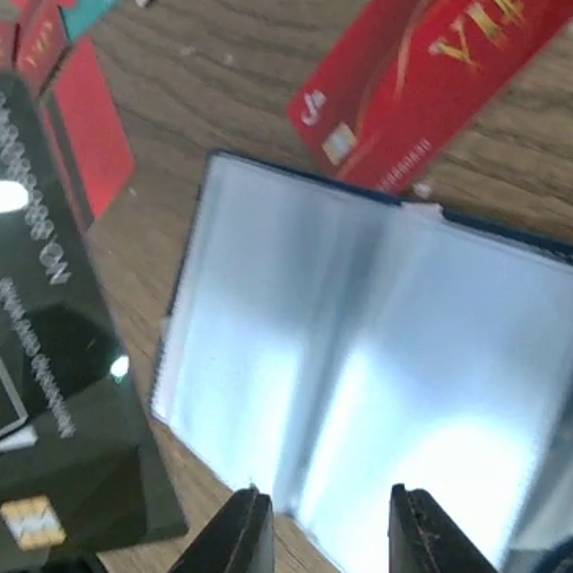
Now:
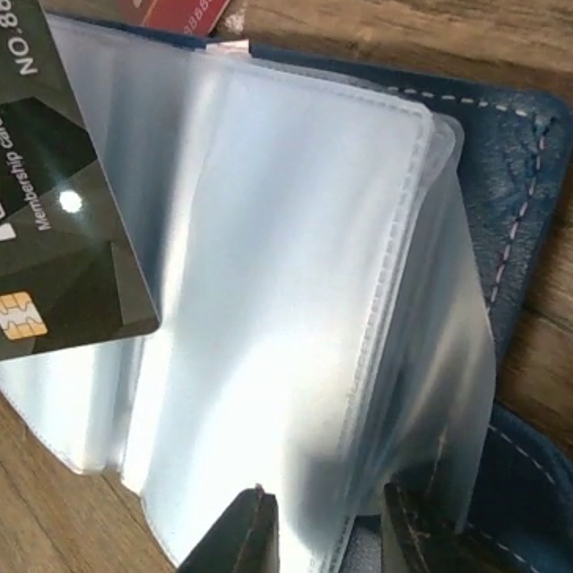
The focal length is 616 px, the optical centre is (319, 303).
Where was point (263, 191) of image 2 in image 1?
[461, 317]
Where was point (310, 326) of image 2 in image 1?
[497, 412]
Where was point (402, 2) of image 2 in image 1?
[560, 199]
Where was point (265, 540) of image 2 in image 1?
on the gripper
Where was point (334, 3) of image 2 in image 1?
[507, 191]
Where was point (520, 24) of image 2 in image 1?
out of view
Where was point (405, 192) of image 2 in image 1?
out of view
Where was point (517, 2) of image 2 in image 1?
out of view
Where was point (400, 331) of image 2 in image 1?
[565, 420]
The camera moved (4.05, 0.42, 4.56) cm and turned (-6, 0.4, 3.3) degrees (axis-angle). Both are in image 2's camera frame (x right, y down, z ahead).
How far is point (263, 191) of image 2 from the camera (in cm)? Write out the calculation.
Same point in image 1: (461, 317)
Lens distortion: small
With the camera's turn undone = (461, 317) rotated by (6, -0.4, -3.3) degrees = (456, 244)
Parallax in x = 456 - 263 = 193 px
Pixels from centre = 456 - 319 = 137 px
Depth = (focal length × move right - pixels from centre × move ahead) / parallax = (616 × 4.05 - 137 × 4.56) / 193 = (2494.8 - 624.72) / 193 = 1870.08 / 193 = 9.7 cm
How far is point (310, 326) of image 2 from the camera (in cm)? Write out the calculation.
Same point in image 1: (497, 412)
Lens distortion: small
With the camera's turn undone = (497, 412) rotated by (6, -0.4, -3.3) degrees = (494, 336)
Parallax in x = 494 - 310 = 184 px
Pixels from centre = 494 - 319 = 175 px
Depth = (focal length × move right - pixels from centre × move ahead) / parallax = (616 × 4.05 - 175 × 4.56) / 184 = (2494.8 - 798) / 184 = 1696.8 / 184 = 9.2 cm
